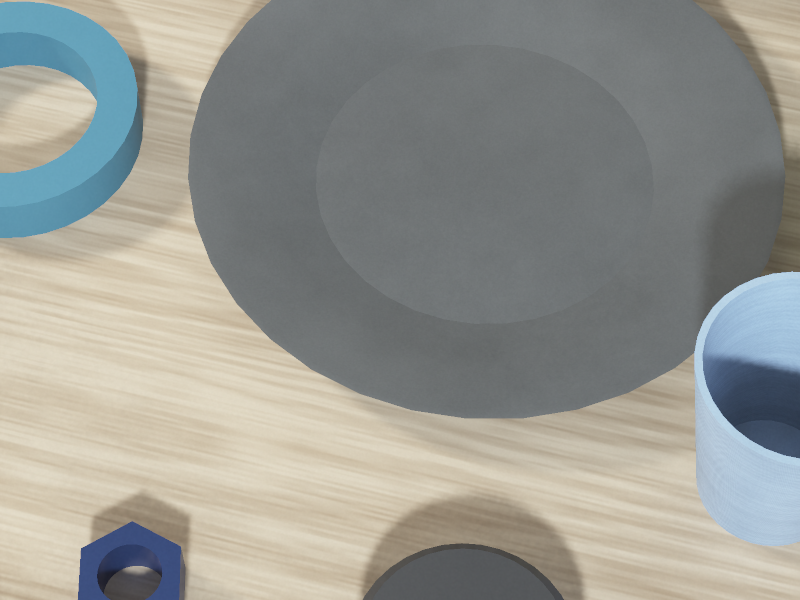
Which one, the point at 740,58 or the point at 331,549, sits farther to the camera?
the point at 740,58

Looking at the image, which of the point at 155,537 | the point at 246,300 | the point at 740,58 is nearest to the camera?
the point at 155,537

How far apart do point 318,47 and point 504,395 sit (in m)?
0.20

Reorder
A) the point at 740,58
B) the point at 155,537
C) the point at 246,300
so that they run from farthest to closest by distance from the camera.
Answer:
1. the point at 740,58
2. the point at 246,300
3. the point at 155,537

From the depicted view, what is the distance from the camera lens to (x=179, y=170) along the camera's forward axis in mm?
920

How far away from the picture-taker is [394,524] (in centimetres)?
83.2

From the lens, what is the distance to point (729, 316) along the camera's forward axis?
0.78 meters

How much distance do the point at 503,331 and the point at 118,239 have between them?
0.17 meters

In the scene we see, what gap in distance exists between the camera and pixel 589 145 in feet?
3.03

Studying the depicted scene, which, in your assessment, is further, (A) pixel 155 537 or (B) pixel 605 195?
(B) pixel 605 195

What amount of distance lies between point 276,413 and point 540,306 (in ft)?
0.39

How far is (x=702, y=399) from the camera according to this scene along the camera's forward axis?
0.76 m

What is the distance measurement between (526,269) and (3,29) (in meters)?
0.26

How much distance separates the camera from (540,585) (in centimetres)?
78.1

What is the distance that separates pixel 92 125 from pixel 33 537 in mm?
185

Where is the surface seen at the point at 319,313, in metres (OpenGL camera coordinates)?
(-0.033, -0.006, -0.867)

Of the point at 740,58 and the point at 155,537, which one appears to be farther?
the point at 740,58

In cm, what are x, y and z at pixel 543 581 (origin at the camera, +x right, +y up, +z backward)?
(5.4, -10.5, -78.3)

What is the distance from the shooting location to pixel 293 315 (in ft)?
2.83

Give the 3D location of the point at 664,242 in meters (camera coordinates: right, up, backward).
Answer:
(0.113, 0.025, -0.892)

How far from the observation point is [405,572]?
783mm

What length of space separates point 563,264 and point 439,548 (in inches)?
6.20

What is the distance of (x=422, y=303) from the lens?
0.88 meters
